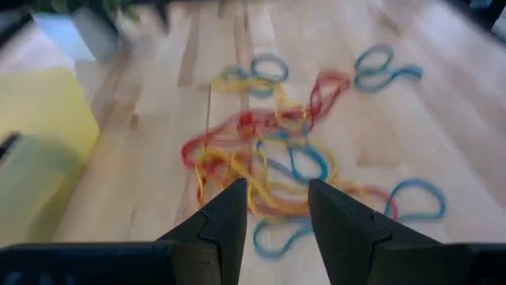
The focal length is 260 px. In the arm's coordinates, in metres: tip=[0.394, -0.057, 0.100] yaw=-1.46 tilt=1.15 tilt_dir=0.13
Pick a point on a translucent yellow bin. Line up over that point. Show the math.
Translucent yellow bin: pixel (44, 109)
Going straight down, the gripper lands at: (278, 267)
Gap right in the image ≈ -0.173 m
Gap up in the image ≈ 0.093 m
Image right, in the arm's axes = (cos(yaw), sin(yaw)) = (cos(-1.46), sin(-1.46)) = (0.111, -0.994)
Image up, in the arm's axes = (-sin(yaw), cos(yaw)) = (0.994, 0.111)
Move = gap right × image right + gap up × image up = -0.173 × (0.111, -0.994) + 0.093 × (0.994, 0.111) = (0.073, 0.182) m
Goal = tip + move = (0.394, -0.057) + (0.073, 0.182) = (0.467, 0.125) m
Length of the move = √(0.073² + 0.182²) = 0.196 m
Lined up before moving (within 0.02 m)? 0.196 ≥ 0.02, so no
